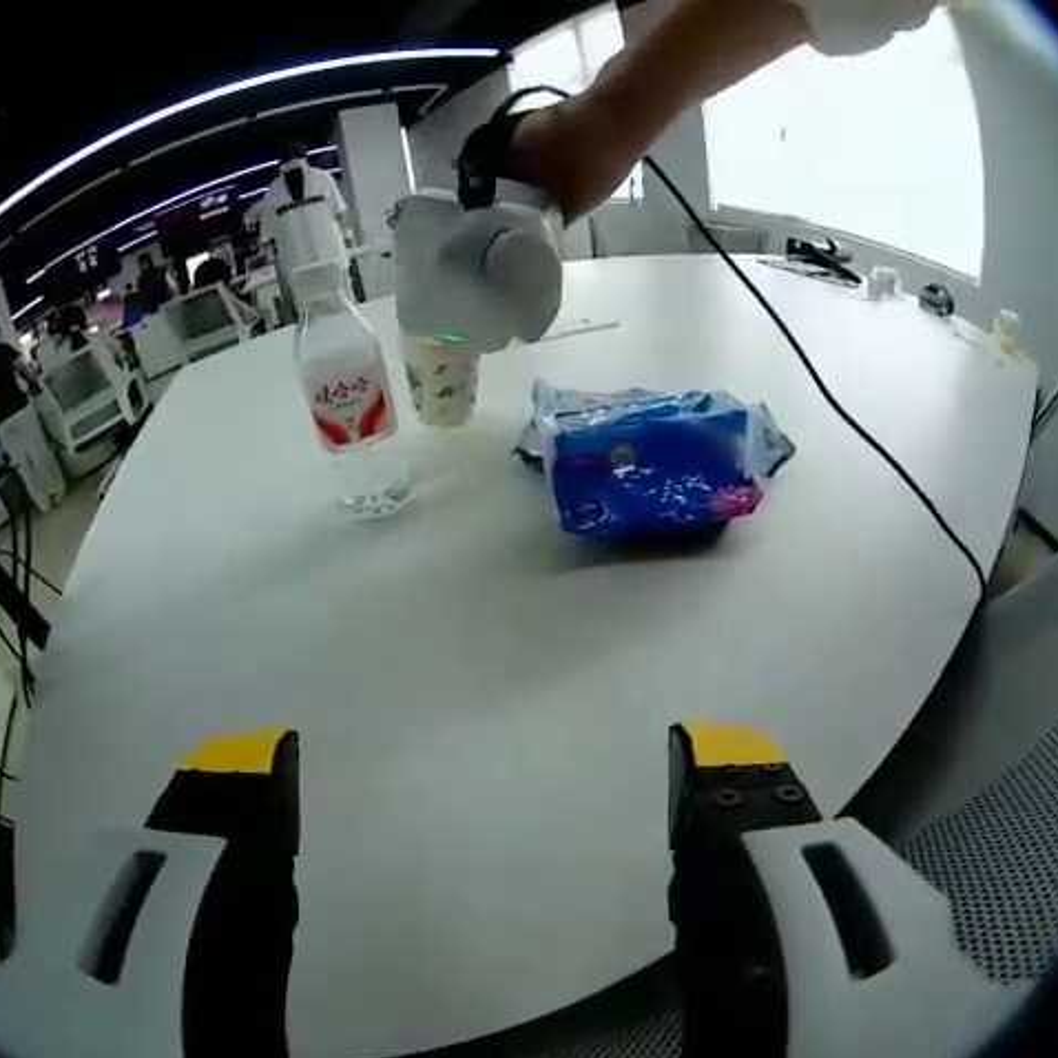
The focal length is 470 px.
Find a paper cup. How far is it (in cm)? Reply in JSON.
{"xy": [441, 370], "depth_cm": 33.7}
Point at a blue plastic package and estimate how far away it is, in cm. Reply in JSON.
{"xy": [638, 463], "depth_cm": 27.6}
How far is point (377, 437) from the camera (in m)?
0.286
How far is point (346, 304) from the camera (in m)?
0.250
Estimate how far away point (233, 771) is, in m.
0.082
